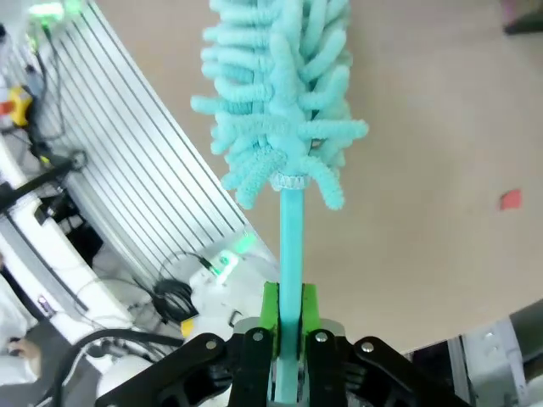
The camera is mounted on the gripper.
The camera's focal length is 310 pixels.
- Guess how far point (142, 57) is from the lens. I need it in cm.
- 34.8 centimetres
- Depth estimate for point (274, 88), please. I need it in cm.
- 10.8 centimetres
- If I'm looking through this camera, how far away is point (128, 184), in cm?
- 63.1 centimetres
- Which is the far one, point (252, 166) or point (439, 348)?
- Point (439, 348)
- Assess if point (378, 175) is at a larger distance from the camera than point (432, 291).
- Nope
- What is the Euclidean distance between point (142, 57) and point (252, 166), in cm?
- 33.5 centimetres
